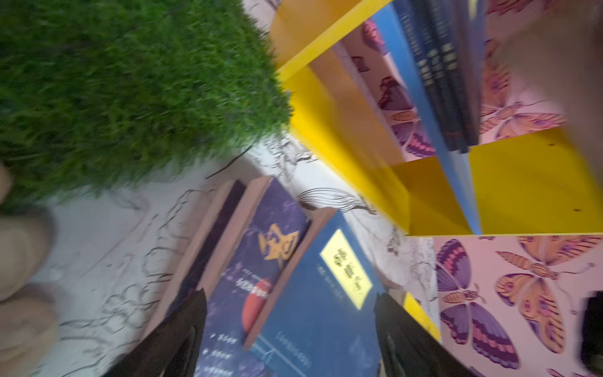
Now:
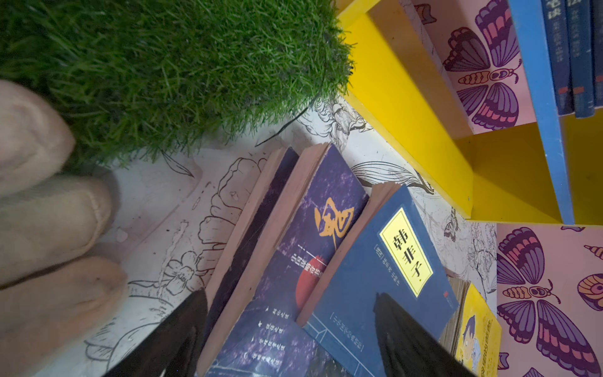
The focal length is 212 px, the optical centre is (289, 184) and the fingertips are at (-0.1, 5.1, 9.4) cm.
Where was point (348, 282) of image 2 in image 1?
[293, 301]
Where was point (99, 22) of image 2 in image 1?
[47, 72]
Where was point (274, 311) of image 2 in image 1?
[221, 337]
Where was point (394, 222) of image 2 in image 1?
[333, 243]
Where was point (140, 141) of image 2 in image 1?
[83, 179]
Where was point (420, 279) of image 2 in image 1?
[361, 292]
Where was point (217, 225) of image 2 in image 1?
[164, 256]
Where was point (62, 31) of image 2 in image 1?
[5, 81]
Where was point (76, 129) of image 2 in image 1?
[14, 171]
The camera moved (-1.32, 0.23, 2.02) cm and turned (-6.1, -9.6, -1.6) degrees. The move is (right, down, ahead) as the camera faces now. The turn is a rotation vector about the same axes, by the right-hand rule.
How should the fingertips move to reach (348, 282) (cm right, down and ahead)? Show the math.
Match in image 1: (293, 301)
Lens distortion: small
With the camera's turn undone = (293, 301) rotated by (6.1, 9.6, 1.6) degrees = (325, 275)
Shift in x = 325 - 348 = -23 px
Pixels from centre = 325 - 289 = 36 px
Depth = (focal length × move right - pixels from centre × move ahead) / shift = (212 × (-1.32) - 36 × 2.02) / (-23) = (-279.84 - 72.72) / (-23) = -352.56 / (-23) = 15.3 cm
Right of the camera ≈ 4.3 cm
Down from the camera ≈ 6.7 cm
From the fingertips = (right, down, depth) - fingertips = (4.3, 6.7, 15.3) - (-0.1, 5.1, 9.4) = (4.4, 1.6, 5.9) cm
Between the fingers? no
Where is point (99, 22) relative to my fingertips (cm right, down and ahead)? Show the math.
Match in image 1: (47, 72)
Lens distortion: small
With the camera's turn undone = (47, 72) rotated by (6.1, 9.6, 1.6) degrees = (108, 56)
Shift in y = 56 - 22 = 34 px
Pixels from centre = 56 - 184 = -128 px
Depth = (focal length × move down - pixels from centre × move ahead) / shift = (212 × 0.23 - (-128) × 2.02) / 34 = (48.76 - (-258.56)) / 34 = 307.32 / 34 = 9.0 cm
Right of the camera ≈ -8.1 cm
Down from the camera ≈ -6.5 cm
From the fingertips = (right, down, depth) - fingertips = (-8.1, -6.5, 9.0) - (-0.1, 5.1, 9.4) = (-8.0, -11.6, -0.4) cm
Between the fingers? no
